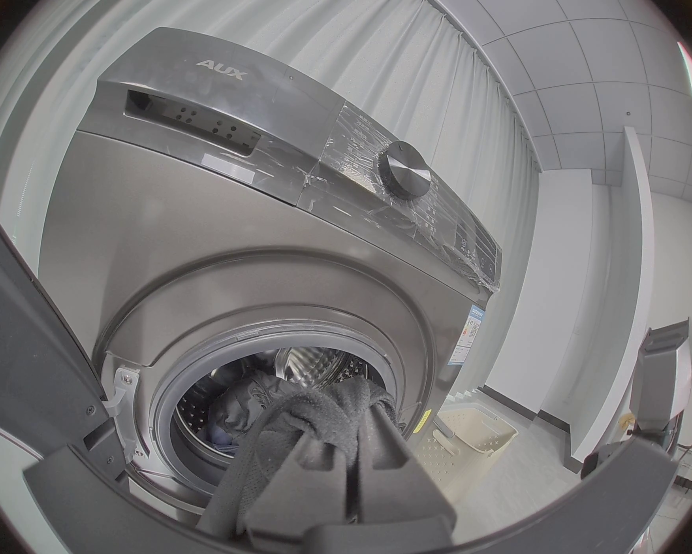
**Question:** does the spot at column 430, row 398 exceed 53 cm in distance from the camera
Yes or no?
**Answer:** No

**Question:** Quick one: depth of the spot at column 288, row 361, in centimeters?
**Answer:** 48.4 cm

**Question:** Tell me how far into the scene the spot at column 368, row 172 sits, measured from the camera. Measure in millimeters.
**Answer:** 170 mm

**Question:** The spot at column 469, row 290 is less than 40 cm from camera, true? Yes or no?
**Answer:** Yes

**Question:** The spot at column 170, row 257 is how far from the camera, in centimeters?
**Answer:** 12.2 cm

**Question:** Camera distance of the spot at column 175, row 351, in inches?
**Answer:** 5.4 in

